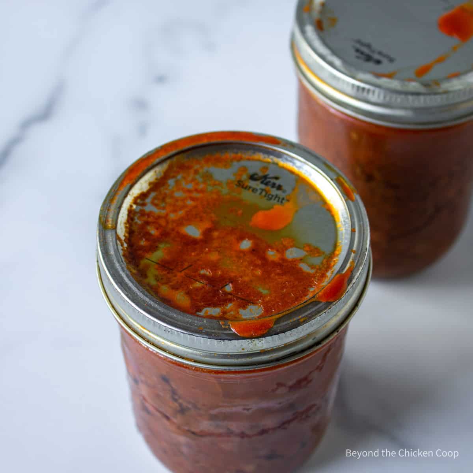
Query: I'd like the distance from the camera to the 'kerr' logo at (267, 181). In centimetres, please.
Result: Along the camera's viewing axis, the 'kerr' logo at (267, 181) is 42 cm out.
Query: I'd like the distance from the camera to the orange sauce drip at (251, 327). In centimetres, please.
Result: Along the camera's viewing axis, the orange sauce drip at (251, 327) is 38 cm out.
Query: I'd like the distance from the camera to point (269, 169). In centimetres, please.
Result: Along the camera's viewing axis, point (269, 169) is 43 cm out.
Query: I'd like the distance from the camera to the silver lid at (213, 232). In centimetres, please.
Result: Along the camera's viewing axis, the silver lid at (213, 232) is 41 cm out.
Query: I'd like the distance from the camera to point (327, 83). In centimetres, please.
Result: Along the camera's viewing axis, point (327, 83) is 45 cm out.
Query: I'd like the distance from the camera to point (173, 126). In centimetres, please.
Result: Along the camera's viewing axis, point (173, 126) is 56 cm out.
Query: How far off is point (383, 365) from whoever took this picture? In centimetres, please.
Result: The distance between the lens and point (383, 365) is 48 cm.
